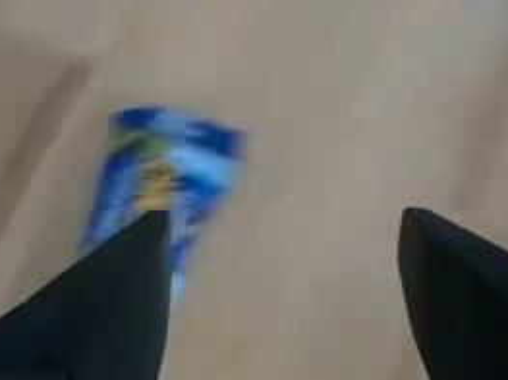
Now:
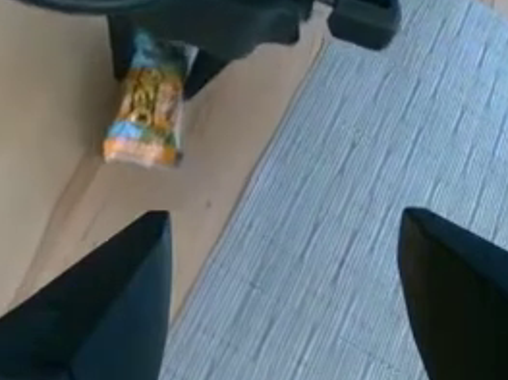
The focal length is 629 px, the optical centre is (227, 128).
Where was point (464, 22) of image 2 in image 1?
out of view
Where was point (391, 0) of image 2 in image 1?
moved
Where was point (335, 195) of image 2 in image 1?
out of view
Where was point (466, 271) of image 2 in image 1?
on the gripper
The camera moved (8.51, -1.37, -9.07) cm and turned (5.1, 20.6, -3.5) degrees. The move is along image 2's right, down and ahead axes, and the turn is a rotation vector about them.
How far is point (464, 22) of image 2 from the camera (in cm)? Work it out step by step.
Match in image 1: out of view, so can't triangulate
Depth by eye ~ 41.6 cm
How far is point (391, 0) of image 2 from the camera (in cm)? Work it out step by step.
Match in image 1: it moved, so can't triangulate
Depth by eye ~ 26.8 cm
